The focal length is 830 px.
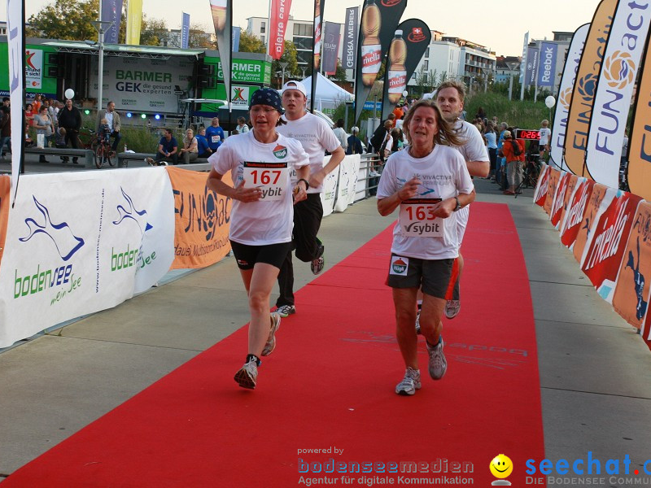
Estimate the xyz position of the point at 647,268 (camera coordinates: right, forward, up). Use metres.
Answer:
(2.74, 7.09, -0.21)

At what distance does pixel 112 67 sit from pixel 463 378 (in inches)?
1810

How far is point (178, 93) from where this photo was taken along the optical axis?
47809mm

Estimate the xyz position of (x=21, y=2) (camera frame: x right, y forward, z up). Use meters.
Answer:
(-2.21, 5.96, 1.76)

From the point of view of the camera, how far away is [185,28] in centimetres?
6558

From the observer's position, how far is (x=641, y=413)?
18.0ft

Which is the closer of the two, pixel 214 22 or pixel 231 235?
pixel 231 235

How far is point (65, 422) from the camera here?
4774 millimetres

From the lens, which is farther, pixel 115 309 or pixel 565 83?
pixel 565 83

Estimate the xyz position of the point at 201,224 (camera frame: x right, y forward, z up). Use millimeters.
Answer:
(-1540, 10227, 247)

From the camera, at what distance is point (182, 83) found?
47.9 m

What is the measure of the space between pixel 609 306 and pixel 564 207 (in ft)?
22.1

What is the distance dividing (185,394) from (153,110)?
4517 centimetres

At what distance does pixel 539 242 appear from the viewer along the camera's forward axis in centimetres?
1524

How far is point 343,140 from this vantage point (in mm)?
23120

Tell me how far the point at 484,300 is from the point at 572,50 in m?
13.7

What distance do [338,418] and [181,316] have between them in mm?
3121

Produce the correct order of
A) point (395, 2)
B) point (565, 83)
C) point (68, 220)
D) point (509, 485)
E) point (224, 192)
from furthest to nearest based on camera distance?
point (395, 2)
point (565, 83)
point (68, 220)
point (224, 192)
point (509, 485)

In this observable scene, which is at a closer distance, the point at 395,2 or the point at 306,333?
the point at 306,333

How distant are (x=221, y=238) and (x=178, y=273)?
1.24 m

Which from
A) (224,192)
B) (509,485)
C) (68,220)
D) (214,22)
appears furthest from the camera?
(214,22)

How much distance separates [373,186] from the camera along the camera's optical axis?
24.3 m

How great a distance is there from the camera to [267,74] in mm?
48608
